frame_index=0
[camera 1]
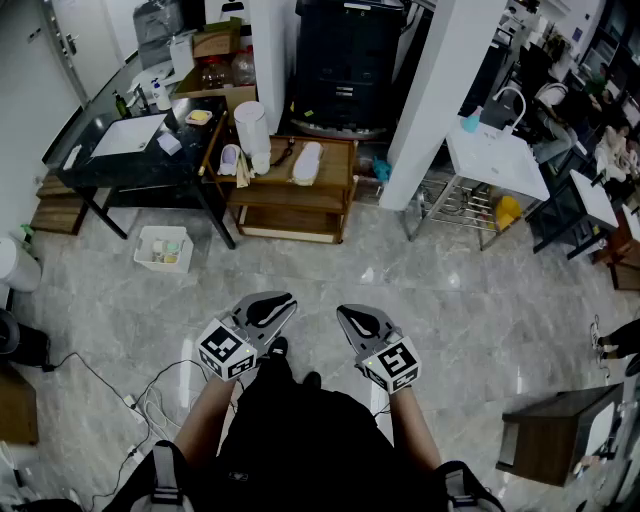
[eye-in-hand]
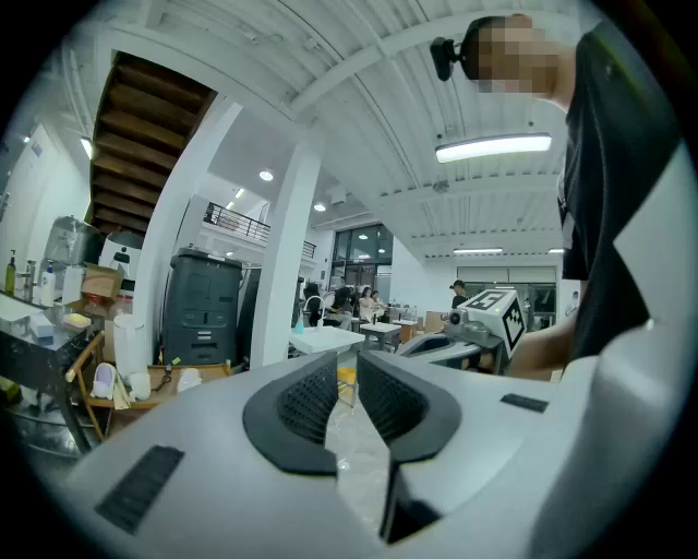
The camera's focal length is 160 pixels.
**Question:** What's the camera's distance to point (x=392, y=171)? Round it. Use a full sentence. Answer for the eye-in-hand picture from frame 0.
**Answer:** In camera coordinates, point (x=392, y=171) has a depth of 2.1 m.

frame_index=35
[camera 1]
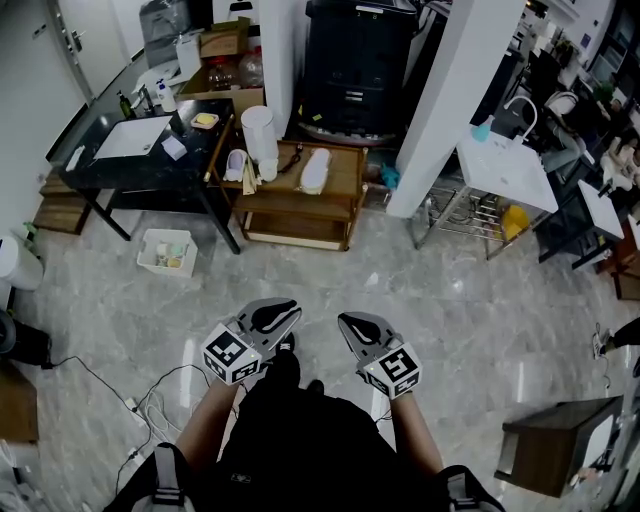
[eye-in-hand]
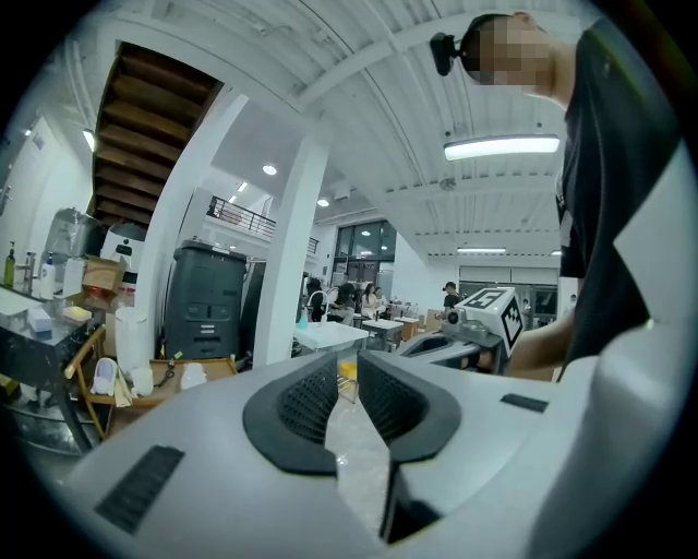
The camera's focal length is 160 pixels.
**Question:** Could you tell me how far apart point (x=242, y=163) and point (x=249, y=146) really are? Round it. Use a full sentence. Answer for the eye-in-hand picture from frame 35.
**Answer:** The estimated distance from point (x=249, y=146) to point (x=242, y=163) is 0.7 m.

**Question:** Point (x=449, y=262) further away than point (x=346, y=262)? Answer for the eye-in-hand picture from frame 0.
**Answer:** No

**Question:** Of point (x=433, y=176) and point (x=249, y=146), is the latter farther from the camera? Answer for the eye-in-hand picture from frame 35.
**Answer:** Yes

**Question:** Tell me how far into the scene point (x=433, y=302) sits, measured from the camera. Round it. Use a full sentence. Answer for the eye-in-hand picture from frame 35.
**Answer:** In camera coordinates, point (x=433, y=302) has a depth of 5.0 m.

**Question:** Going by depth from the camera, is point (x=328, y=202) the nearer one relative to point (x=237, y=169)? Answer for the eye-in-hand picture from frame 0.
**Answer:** No

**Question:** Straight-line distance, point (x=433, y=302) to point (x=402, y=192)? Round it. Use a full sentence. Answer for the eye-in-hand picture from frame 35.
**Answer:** The actual distance between point (x=433, y=302) and point (x=402, y=192) is close to 4.0 m.

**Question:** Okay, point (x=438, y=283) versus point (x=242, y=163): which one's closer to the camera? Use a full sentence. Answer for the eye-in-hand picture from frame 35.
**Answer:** Out of point (x=438, y=283) and point (x=242, y=163), closest to the camera is point (x=242, y=163).

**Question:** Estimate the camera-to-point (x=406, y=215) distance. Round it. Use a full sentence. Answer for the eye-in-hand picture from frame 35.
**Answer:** In camera coordinates, point (x=406, y=215) has a depth of 3.2 m.

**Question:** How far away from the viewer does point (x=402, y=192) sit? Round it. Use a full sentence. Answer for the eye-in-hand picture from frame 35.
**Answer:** The distance between the lens and point (x=402, y=192) is 2.5 m.

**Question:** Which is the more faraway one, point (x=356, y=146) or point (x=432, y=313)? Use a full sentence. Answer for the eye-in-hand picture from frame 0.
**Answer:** Given point (x=356, y=146) and point (x=432, y=313), the farther one from the lens is point (x=432, y=313).

